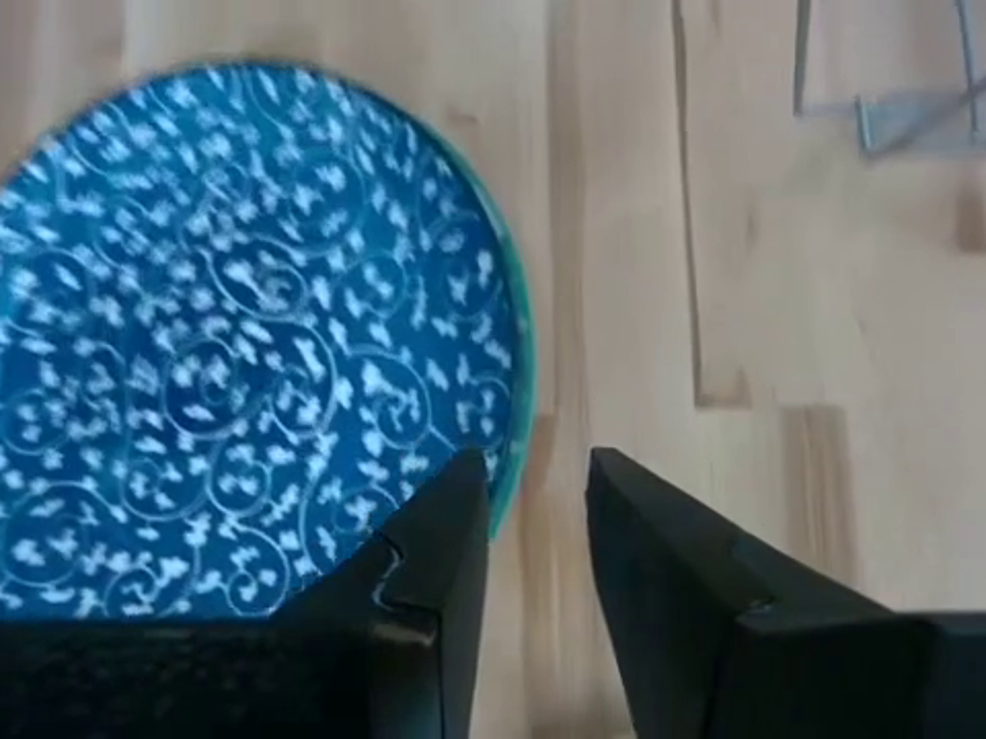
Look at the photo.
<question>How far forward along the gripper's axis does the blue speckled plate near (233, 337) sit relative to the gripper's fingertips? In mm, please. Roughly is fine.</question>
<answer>114 mm</answer>
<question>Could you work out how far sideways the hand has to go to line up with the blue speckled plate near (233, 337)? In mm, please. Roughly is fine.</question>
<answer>98 mm left</answer>
